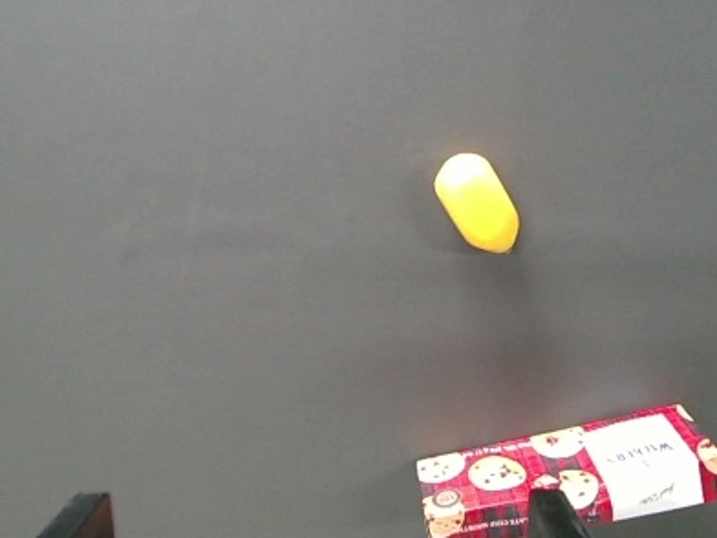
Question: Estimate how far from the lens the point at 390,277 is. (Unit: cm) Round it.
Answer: roughly 60cm

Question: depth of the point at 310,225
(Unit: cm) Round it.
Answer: roughly 59cm

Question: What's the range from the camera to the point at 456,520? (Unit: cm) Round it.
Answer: roughly 57cm

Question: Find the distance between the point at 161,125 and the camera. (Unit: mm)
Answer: roughly 573mm

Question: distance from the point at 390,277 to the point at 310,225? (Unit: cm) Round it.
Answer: roughly 8cm

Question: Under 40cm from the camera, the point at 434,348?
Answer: no

